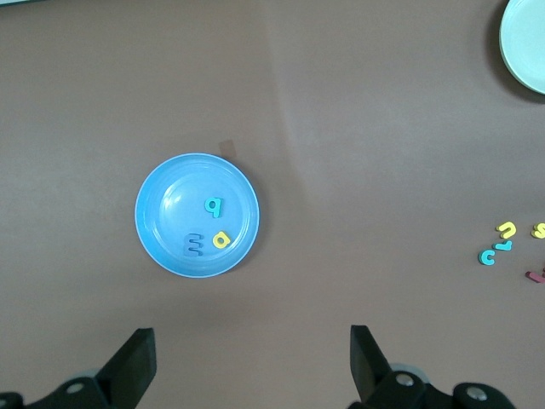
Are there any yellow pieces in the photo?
Yes, there are.
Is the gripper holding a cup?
No, there is nothing between the gripper's fingers.
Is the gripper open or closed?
It is open.
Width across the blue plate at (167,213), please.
About 19.8 cm
